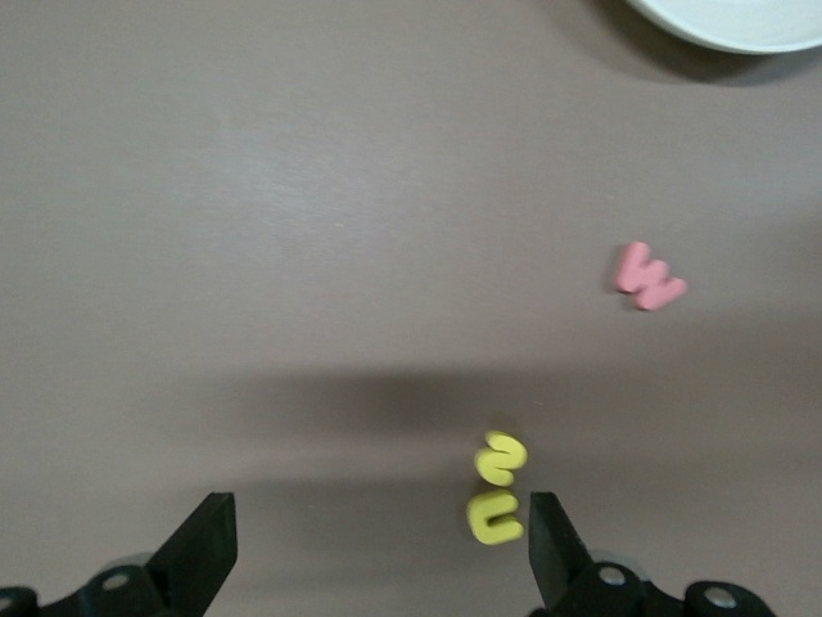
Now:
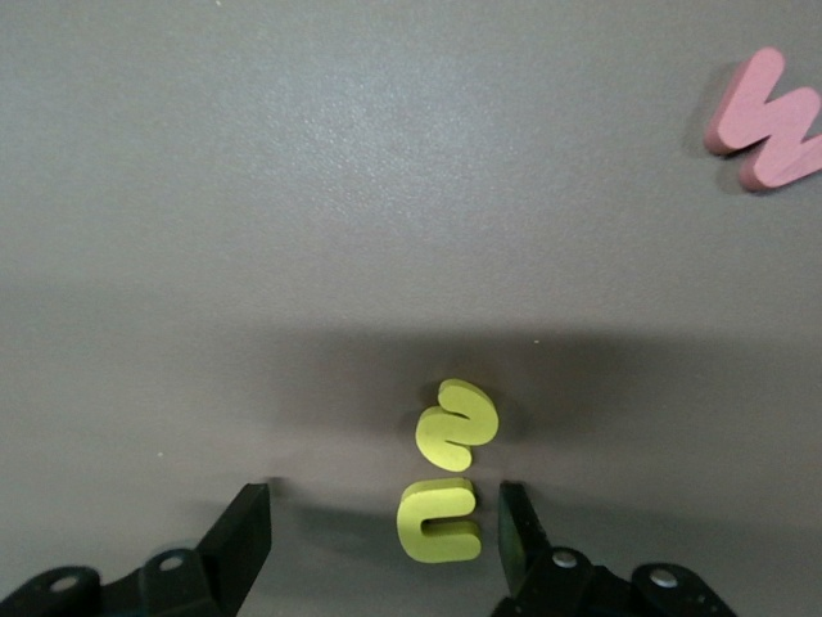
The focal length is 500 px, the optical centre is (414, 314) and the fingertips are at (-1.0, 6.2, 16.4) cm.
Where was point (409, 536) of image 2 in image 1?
[478, 528]
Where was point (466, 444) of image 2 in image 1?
[509, 468]
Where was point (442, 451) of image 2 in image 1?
[494, 474]
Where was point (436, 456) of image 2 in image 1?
[490, 477]
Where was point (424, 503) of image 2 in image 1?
[486, 507]
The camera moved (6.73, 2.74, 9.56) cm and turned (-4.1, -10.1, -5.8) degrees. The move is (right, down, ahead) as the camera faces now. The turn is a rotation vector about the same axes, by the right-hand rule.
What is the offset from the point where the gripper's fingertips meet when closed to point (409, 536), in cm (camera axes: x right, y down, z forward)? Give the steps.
Same point in image 1: (478, 528)
Lens distortion: small
Without the rotation = (478, 528) rotated by (4.1, 10.1, 5.8) degrees = (547, 503)
Shift in x = 547 - 409 = 138 px
Pixels from centre = 547 - 414 = 133 px
Depth = (focal length * move right - pixels from centre * move ahead) / shift = (500 * 6.73 - 133 * 9.56) / 138 = (3365 - 1271.48) / 138 = 2093.52 / 138 = 15.2 cm
Right of the camera = (x - centre x) * depth / focal length = (409 - 414) * 15.2 / 500 = -0.2 cm
Down from the camera = (y - centre y) * depth / focal length = (536 - 314) * 15.2 / 500 = 6.7 cm
Offset = (right, down, depth) - fingertips = (-0.2, 6.7, 15.2) - (-1.0, 6.2, 16.4) = (0.8, 0.5, -1.2) cm
Would closing now pinch that exact spot? yes
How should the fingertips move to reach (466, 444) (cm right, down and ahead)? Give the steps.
Same point in image 1: (509, 468)
Lens distortion: small
Without the rotation = (509, 468) rotated by (4.1, 10.1, 5.8) degrees = (586, 449)
Shift in x = 586 - 466 = 120 px
Pixels from centre = 586 - 414 = 172 px
Depth = (focal length * move right - pixels from centre * move ahead) / shift = (500 * 6.73 - 172 * 9.56) / 120 = (3365 - 1644.32) / 120 = 1720.68 / 120 = 14.3 cm
Right of the camera = (x - centre x) * depth / focal length = (466 - 414) * 14.3 / 500 = 1.5 cm
Down from the camera = (y - centre y) * depth / focal length = (444 - 314) * 14.3 / 500 = 3.7 cm
Offset = (right, down, depth) - fingertips = (1.5, 3.7, 14.3) - (-1.0, 6.2, 16.4) = (2.5, -2.5, -2.1) cm
Would closing now pinch that exact spot? no
